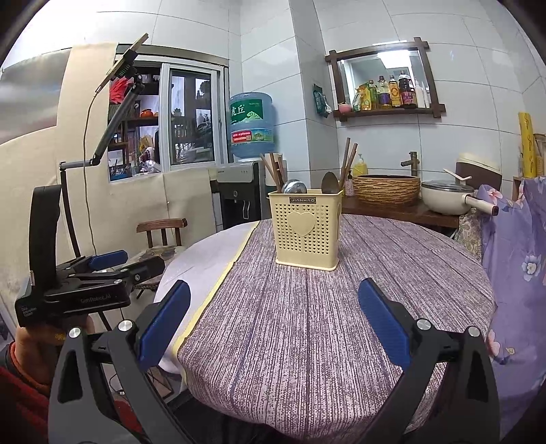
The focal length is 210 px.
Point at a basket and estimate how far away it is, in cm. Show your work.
Position in the image: (306, 221)
Endpoints: (273, 227), (338, 231)
Size in the image = √((338 − 273)² + (231 − 227)²) = 65 px
Physical size ≈ 13.3 cm
Distance from the camera = focal length × physical size ÷ size in the image = 210 × 13.3 ÷ 65 = 43.0 cm
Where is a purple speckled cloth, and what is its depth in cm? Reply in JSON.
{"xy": [283, 350], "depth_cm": 21.7}
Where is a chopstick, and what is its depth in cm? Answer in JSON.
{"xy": [353, 153], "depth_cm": 39.8}
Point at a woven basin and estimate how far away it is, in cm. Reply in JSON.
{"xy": [372, 188], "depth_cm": 89.6}
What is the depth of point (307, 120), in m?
1.078
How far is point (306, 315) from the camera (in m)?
0.279
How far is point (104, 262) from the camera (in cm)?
19.3
